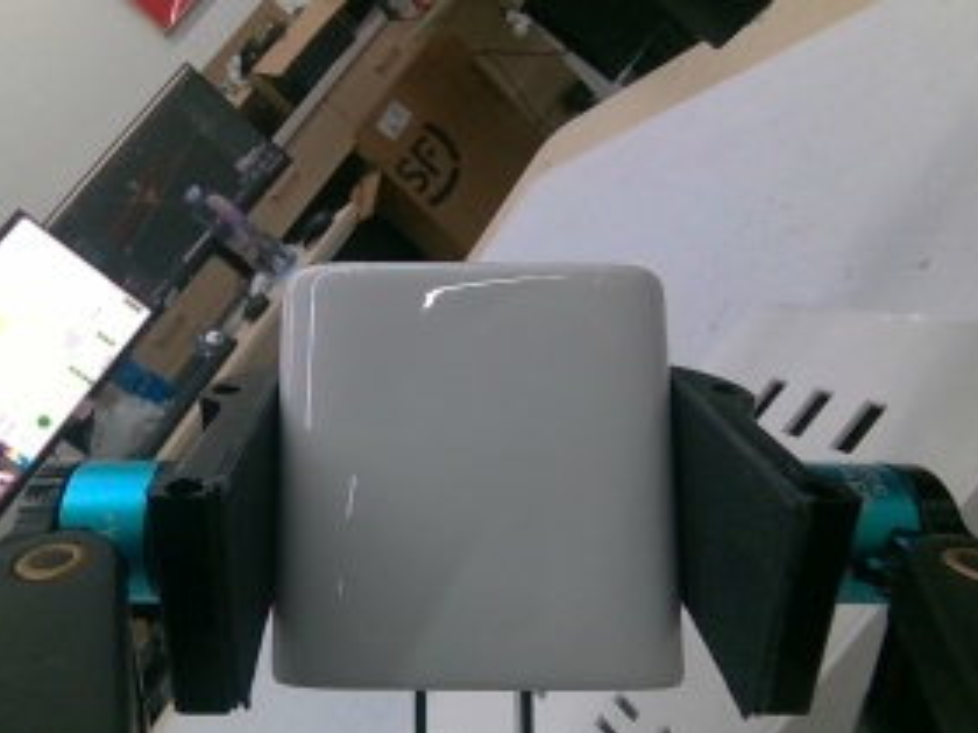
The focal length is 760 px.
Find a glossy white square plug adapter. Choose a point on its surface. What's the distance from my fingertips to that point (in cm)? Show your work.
Where the fingertips would meet: pixel (467, 468), depth ≈ 11.4 cm
Glossy white square plug adapter: pixel (476, 560), depth ≈ 7.6 cm
Ahead = object depth - fingertip depth = 7.6 - 11.4 = -3.8 cm
Right of the fingertips ≈ -0.2 cm
Down from the fingertips ≈ 0.7 cm
Straight-line distance = √(ahead² + right² + down²) = √((-3.8)² + (-0.2)² + 0.7²) = 3.9 cm
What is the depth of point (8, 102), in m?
2.768
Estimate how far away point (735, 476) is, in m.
0.068
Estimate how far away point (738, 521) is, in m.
0.068
